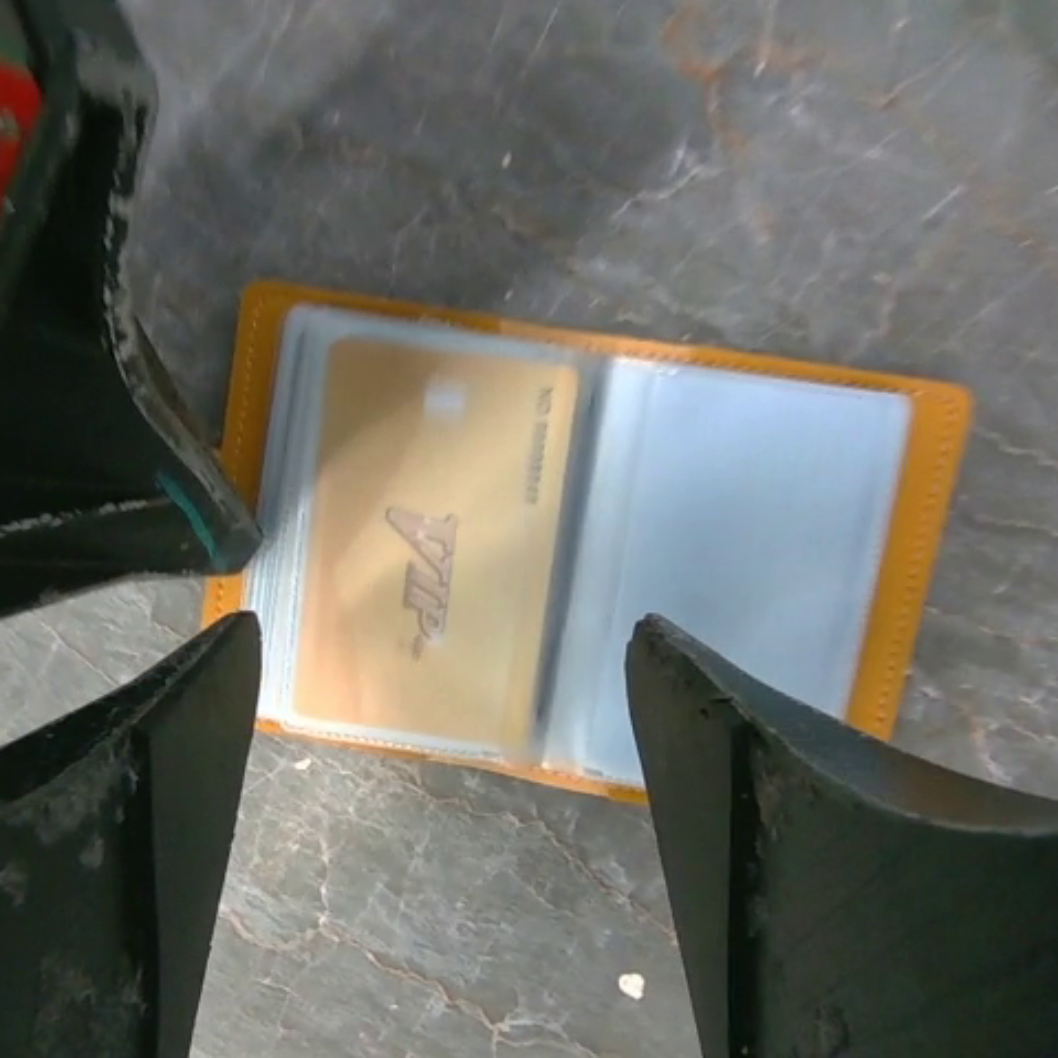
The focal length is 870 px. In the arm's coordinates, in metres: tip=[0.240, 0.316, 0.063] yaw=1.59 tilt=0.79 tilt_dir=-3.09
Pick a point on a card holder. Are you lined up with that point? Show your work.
Card holder: at (483, 490)
Spot straight below the gripper: (449, 586)
Gap right in the picture ≈ 0.008 m
Gap up in the picture ≈ 0.022 m
Picture right, in the arm's axes = (cos(yaw), sin(yaw)) = (cos(1.59), sin(1.59)) = (-0.019, 1.000)
Picture up, in the arm's axes = (-sin(yaw), cos(yaw)) = (-1.000, -0.019)
Move = gap right × picture right + gap up × picture up = 0.008 × (-0.019, 1.000) + 0.022 × (-1.000, -0.019) = (-0.022, 0.008) m
New position = tip + move = (0.240, 0.316) + (-0.022, 0.008) = (0.218, 0.324) m
Distance to move = √((-0.022)² + 0.008²) = 0.023 m
Lined up (within 0.02 m)? 0.023 ≥ 0.02, so no
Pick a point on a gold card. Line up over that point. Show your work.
Gold card: at (444, 446)
Spot straight below the gripper: (449, 586)
Gap right in the picture ≈ -0.001 m
Gap up in the picture ≈ 0.032 m
Picture right, in the arm's axes = (cos(yaw), sin(yaw)) = (cos(1.59), sin(1.59)) = (-0.019, 1.000)
Picture up, in the arm's axes = (-sin(yaw), cos(yaw)) = (-1.000, -0.019)
Move = gap right × picture right + gap up × picture up = -0.001 × (-0.019, 1.000) + 0.032 × (-1.000, -0.019) = (-0.032, -0.002) m
New position = tip + move = (0.240, 0.316) + (-0.032, -0.002) = (0.208, 0.314) m
Distance to move = √((-0.032)² + (-0.002)²) = 0.032 m
Lined up to begin with (within 0.02 m)? 0.032 ≥ 0.02, so no
